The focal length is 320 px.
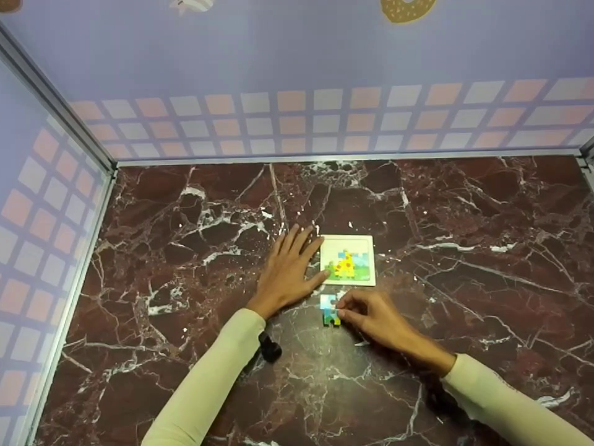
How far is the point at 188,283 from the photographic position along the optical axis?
2.207 ft

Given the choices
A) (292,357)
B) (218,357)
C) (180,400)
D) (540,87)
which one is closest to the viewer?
(180,400)

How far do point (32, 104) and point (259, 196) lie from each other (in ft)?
1.639

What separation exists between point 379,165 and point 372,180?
2.07 inches

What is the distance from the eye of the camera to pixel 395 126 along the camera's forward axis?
77.8cm

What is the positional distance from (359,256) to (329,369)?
0.230 meters

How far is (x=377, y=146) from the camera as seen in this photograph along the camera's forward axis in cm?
83.1

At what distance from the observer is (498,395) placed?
470mm

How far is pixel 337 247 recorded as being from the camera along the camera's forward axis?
2.299ft

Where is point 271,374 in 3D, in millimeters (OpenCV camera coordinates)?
(-47, 278, 591)

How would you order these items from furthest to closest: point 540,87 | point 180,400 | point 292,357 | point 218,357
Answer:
point 540,87, point 292,357, point 218,357, point 180,400

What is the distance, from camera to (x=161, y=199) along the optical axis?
2.539 feet

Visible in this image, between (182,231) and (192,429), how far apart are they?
412 millimetres

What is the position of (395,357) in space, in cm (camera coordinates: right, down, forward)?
(18.0, 24.6, 60.6)

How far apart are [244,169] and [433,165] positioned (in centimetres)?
45.4

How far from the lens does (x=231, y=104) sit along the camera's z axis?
27.95 inches

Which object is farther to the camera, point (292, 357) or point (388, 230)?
point (388, 230)

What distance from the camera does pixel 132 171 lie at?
0.816 m

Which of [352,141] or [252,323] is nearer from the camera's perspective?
[252,323]

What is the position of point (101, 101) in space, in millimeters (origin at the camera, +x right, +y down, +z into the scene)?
(-430, -267, 685)

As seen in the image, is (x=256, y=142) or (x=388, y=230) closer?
(x=388, y=230)

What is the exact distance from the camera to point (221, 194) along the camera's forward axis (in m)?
0.777

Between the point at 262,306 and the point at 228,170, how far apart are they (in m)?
0.373
